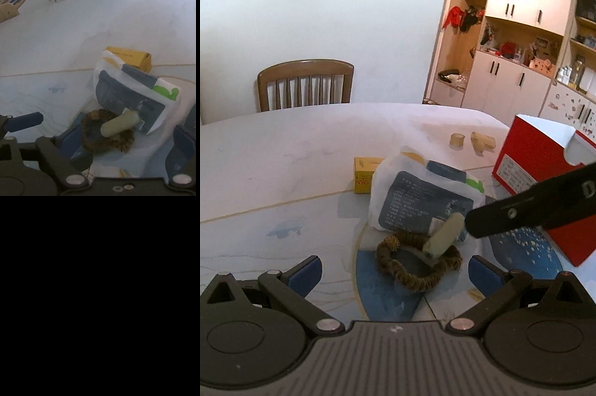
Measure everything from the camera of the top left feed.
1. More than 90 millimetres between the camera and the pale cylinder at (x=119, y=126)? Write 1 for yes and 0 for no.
1
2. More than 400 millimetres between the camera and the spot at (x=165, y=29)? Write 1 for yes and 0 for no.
0
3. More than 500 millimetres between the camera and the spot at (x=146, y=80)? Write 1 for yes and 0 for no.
0
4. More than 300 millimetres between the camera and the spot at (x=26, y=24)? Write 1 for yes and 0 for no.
1
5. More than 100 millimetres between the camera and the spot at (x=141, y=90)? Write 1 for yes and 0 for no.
1
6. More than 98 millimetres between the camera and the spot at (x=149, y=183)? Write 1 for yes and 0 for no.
0
